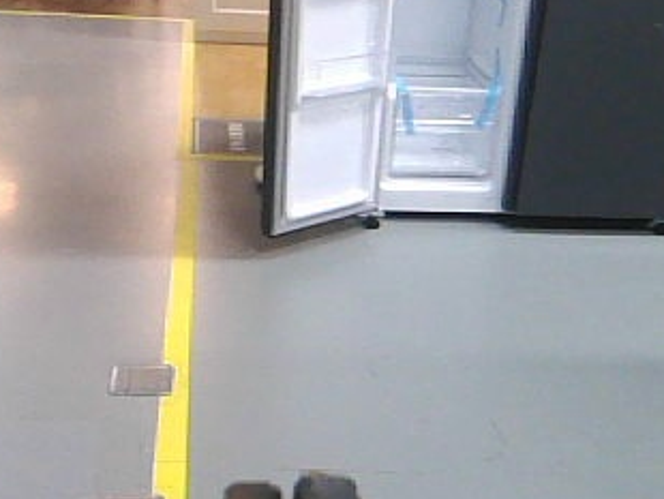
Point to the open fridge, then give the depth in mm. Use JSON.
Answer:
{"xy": [483, 28], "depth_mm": 3063}

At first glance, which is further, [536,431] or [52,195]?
[52,195]

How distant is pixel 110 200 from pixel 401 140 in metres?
0.823

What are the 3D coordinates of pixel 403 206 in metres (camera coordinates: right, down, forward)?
(0.197, -0.117, 2.933)

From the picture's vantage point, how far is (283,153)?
2538mm

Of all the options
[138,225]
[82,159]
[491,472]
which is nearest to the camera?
[491,472]

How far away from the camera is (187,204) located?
2.935 metres

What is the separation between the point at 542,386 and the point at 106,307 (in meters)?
0.939

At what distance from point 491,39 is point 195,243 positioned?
101.2 centimetres

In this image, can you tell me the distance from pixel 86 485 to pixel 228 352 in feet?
1.699

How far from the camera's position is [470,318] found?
92.61 inches

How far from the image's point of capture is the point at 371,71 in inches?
104.44

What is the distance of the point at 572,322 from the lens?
236.2 centimetres

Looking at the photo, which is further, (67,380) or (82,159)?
(82,159)

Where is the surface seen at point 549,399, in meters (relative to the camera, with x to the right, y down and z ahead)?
(0.414, 0.288, 2.032)

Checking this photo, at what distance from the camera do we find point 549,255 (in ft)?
8.986

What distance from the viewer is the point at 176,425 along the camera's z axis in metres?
1.852

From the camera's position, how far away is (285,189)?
8.476 ft
